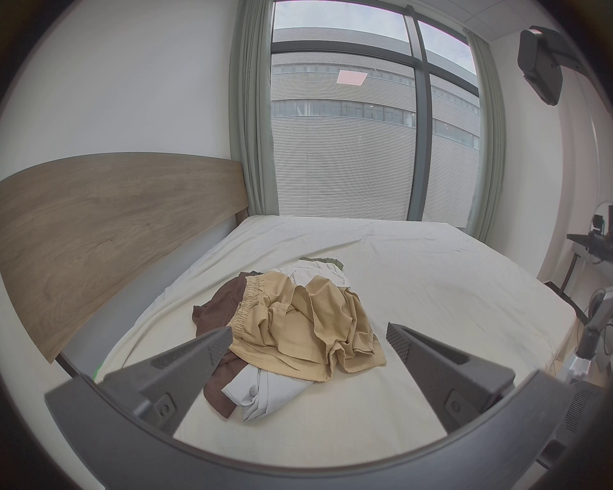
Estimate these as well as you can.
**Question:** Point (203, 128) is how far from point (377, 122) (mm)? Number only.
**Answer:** 1411

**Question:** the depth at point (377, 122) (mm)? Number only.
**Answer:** 1217

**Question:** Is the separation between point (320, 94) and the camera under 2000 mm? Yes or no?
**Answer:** Yes.

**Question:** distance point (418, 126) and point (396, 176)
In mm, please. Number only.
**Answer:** 559

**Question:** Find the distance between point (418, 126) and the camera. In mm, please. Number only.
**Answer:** 1174

